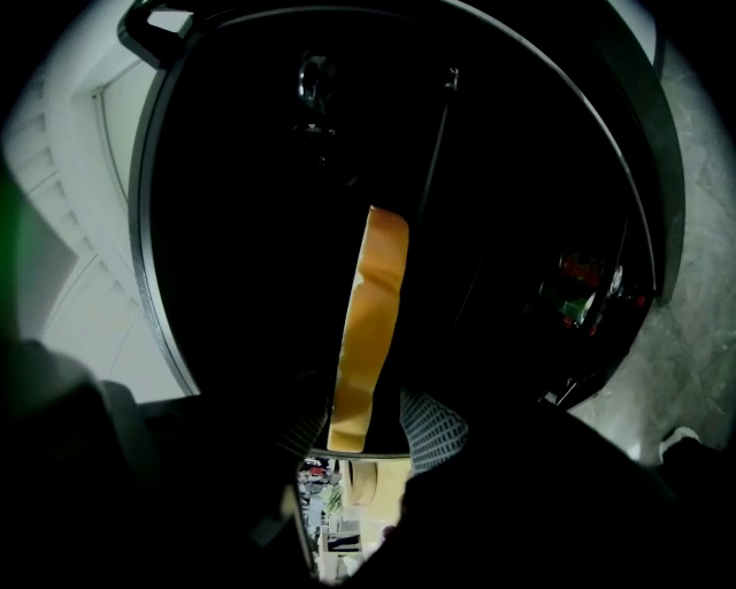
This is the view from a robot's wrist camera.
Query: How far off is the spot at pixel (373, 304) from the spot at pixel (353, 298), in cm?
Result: Roughly 1 cm
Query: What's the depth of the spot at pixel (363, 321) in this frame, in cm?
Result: Roughly 8 cm
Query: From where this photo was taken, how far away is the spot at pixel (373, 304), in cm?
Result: Roughly 8 cm
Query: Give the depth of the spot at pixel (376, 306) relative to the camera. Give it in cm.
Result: Roughly 8 cm
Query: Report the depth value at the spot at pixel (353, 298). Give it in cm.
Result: Roughly 8 cm
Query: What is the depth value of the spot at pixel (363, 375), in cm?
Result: Roughly 8 cm
